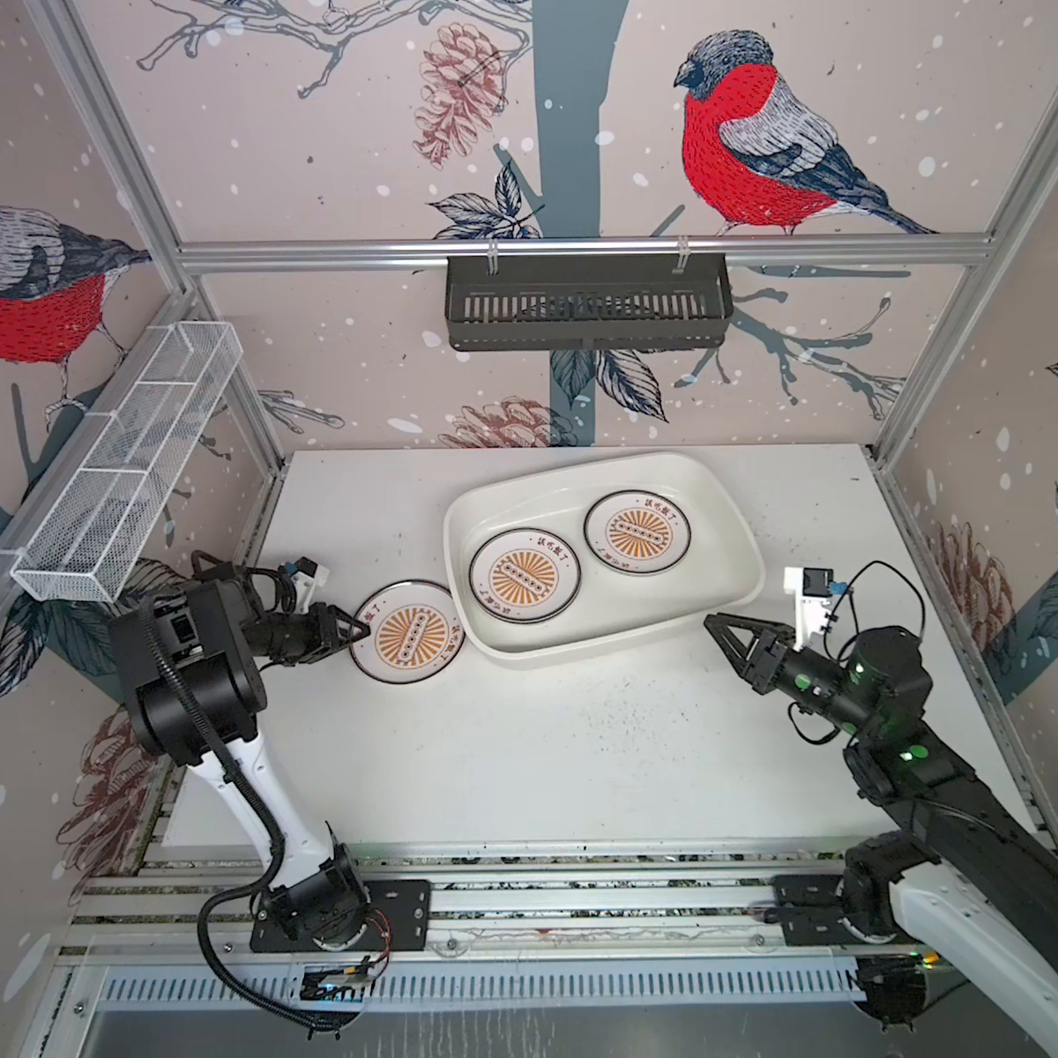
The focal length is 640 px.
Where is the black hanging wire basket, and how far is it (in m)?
(493, 301), 0.954 m
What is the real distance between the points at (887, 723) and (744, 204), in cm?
71.8
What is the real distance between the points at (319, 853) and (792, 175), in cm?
102.4
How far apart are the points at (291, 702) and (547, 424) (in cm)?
65.6
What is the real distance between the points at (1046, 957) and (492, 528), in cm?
82.9
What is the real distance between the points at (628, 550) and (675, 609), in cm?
12.2
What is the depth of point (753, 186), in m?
0.906
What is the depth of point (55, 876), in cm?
73.4
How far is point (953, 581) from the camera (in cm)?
107.5
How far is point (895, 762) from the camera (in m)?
0.595
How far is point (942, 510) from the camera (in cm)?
109.6
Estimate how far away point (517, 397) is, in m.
1.189
